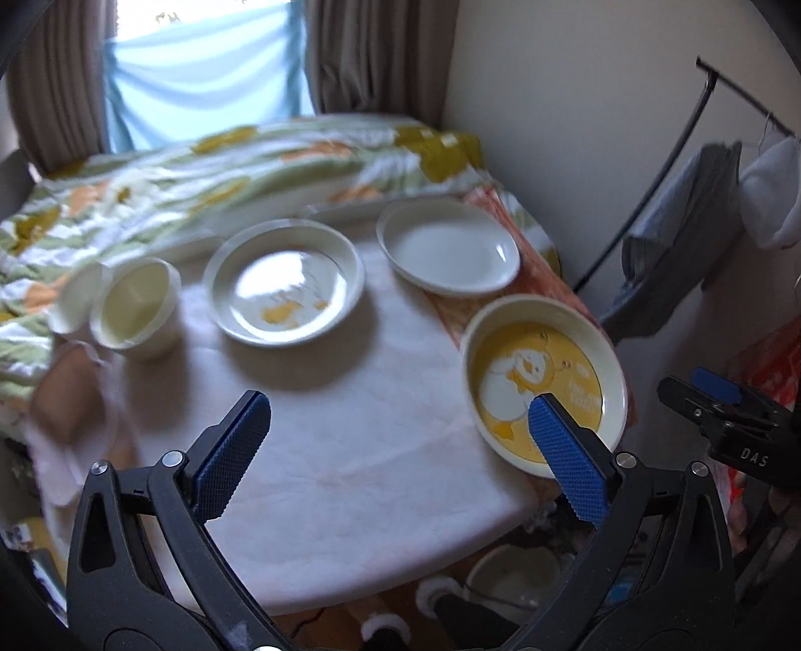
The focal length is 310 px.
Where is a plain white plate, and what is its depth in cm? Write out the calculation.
Position in the image: (448, 251)
Endpoints: (377, 221), (517, 273)
Size in pixels = √((517 - 377)² + (273 - 221)²) = 149 px
Physical size ≈ 18.3 cm
Depth = focal length · physical size / size in pixels = 310 · 18.3 / 149 = 38.1 cm
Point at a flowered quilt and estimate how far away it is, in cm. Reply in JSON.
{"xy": [201, 171], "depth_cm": 77.2}
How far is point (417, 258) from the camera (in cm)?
39.0
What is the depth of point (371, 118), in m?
1.119
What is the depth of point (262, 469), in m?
0.210
